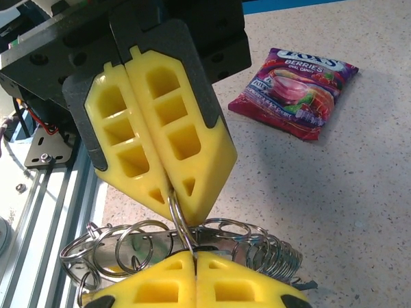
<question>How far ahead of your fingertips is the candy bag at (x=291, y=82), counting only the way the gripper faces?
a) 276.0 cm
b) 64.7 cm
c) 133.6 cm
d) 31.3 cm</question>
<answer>d) 31.3 cm</answer>
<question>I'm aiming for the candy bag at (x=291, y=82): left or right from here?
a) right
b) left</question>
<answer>a) right</answer>
